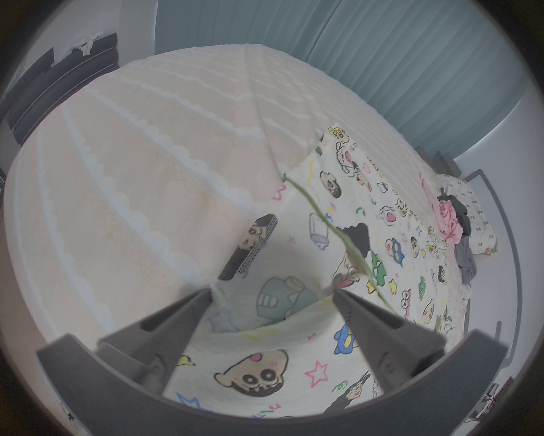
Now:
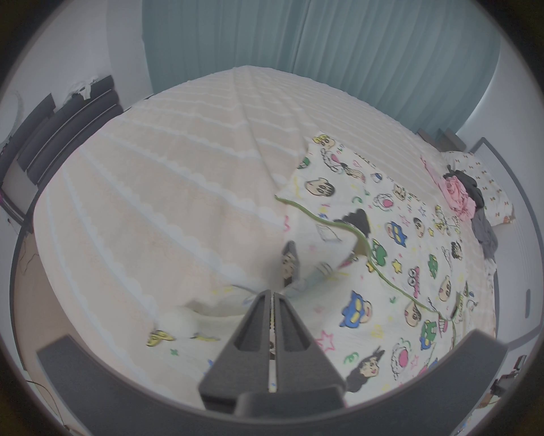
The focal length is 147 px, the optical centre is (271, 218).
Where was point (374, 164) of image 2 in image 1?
[382, 172]
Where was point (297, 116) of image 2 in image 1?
[308, 104]
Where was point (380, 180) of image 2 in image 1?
[385, 192]
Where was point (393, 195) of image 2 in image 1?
[396, 210]
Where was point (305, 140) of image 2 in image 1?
[316, 132]
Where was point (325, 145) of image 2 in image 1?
[339, 139]
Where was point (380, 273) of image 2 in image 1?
[380, 294]
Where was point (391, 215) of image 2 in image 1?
[393, 230]
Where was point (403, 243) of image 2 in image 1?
[400, 263]
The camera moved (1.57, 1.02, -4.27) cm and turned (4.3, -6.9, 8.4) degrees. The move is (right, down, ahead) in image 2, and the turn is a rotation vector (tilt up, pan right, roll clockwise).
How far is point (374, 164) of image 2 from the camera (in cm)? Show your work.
Same point in image 1: (382, 172)
Lens distortion: too large to triangulate
Estimated depth ≈ 29.6 cm
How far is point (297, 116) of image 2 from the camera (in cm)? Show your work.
Same point in image 1: (308, 104)
Lens distortion: too large to triangulate
Estimated depth ≈ 34.0 cm
